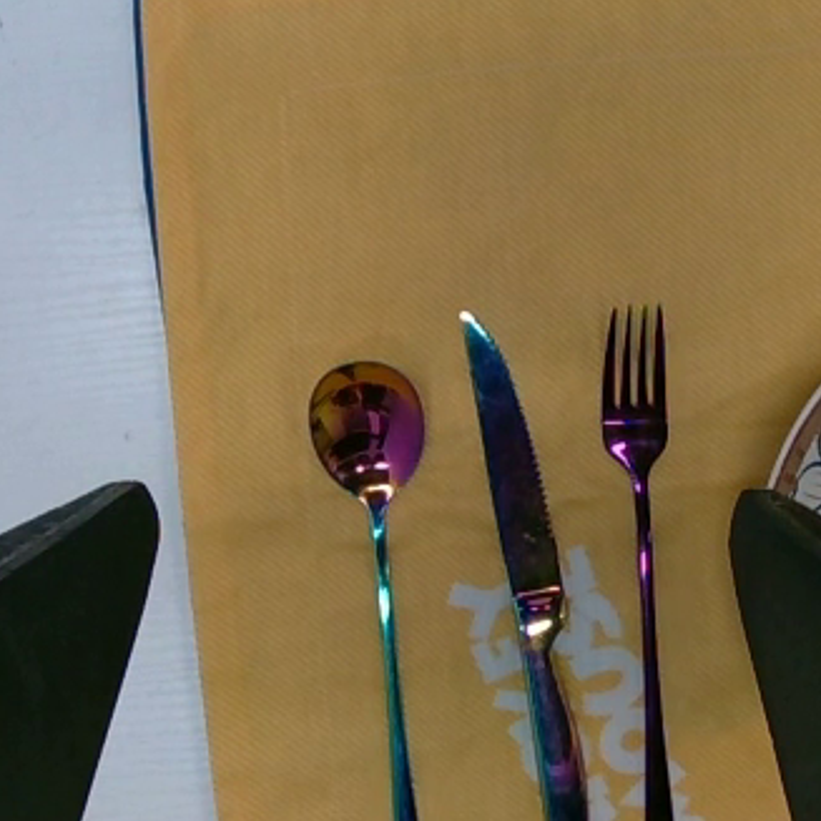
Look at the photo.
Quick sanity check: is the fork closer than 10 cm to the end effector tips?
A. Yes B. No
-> B
